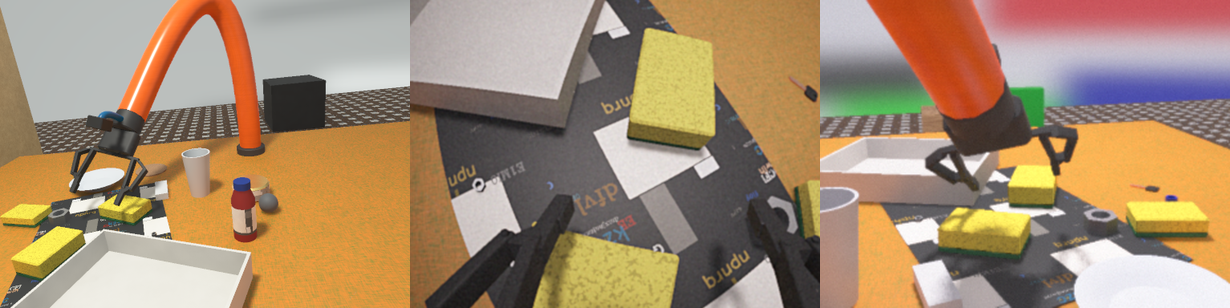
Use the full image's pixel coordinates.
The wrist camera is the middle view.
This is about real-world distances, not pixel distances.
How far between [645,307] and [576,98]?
0.177 m

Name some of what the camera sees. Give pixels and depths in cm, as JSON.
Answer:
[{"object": "nut", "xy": [476, 184], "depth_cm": 19.7}, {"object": "key", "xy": [806, 89], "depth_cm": 25.7}, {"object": "tray", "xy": [491, 33], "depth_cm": 25.3}, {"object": "sponge", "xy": [606, 289], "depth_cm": 15.1}]

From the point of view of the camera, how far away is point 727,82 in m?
0.253

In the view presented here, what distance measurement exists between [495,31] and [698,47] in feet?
0.717

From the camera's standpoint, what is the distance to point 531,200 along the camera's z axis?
199 mm

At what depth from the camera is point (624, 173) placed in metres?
0.210

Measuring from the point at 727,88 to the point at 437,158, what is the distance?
0.962 feet

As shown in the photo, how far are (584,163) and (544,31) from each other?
153mm

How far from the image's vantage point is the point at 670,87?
200mm

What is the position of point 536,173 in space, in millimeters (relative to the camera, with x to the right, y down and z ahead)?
(-63, 16, 206)

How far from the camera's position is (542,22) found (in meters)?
0.260

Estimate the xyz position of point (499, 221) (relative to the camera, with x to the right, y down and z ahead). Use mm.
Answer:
(-92, 53, 191)

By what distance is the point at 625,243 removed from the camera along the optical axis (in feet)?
0.627

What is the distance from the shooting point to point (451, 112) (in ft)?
0.723

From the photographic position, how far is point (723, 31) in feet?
0.925
